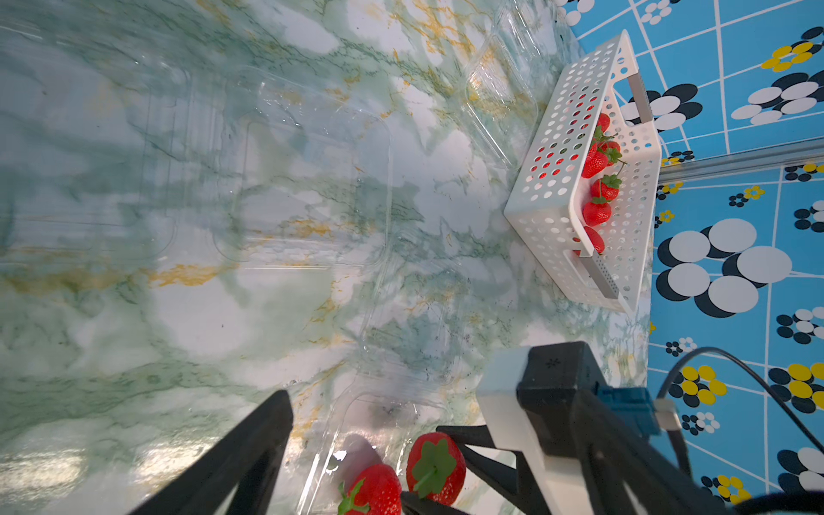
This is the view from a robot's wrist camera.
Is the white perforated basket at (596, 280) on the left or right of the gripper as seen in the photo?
right
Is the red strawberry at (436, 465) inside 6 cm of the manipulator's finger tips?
no
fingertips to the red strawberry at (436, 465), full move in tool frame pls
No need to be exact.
right: 1 cm, down: 11 cm, forward: 4 cm
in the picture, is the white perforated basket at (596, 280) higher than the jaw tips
yes
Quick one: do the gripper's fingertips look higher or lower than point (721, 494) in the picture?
higher
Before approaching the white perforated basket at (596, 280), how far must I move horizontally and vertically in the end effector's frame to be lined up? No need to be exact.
right: 19 cm, down: 9 cm
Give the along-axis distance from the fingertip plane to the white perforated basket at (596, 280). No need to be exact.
~20 cm
